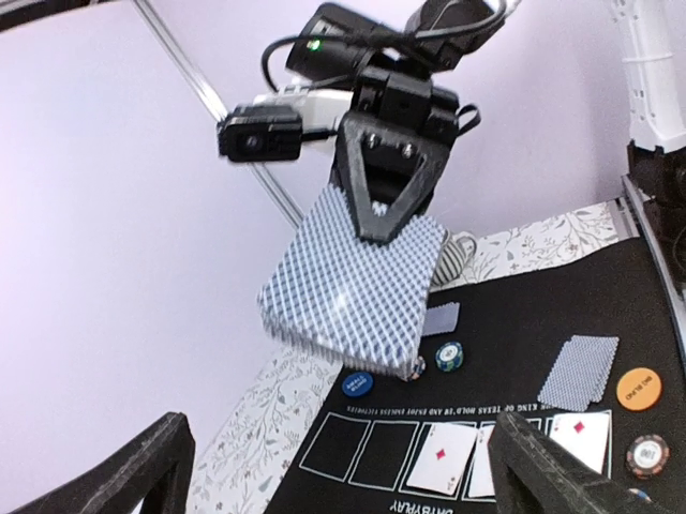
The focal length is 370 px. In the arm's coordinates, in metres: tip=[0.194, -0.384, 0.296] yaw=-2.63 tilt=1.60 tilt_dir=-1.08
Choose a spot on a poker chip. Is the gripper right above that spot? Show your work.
Poker chip: at (448, 356)
Spot straight below the gripper: below the picture
Offset right in the picture ≈ 0.003 m
Offset up in the picture ≈ 0.308 m
Picture right, in the arm's axes = (cos(yaw), sin(yaw)) = (cos(-2.63), sin(-2.63)) = (-0.872, -0.490)
Picture up, in the arm's axes = (-sin(yaw), cos(yaw)) = (0.490, -0.872)
Move = offset right · picture right + offset up · picture up = 0.003 · (-0.872, -0.490) + 0.308 · (0.490, -0.872) = (0.148, -0.270) m
Goal = tip + move = (0.194, -0.384) + (0.148, -0.270) = (0.342, -0.654) m
Length of the move = √(0.148² + (-0.270)²) = 0.308 m
Lined up (within 0.02 m)? 0.308 ≥ 0.02, so no
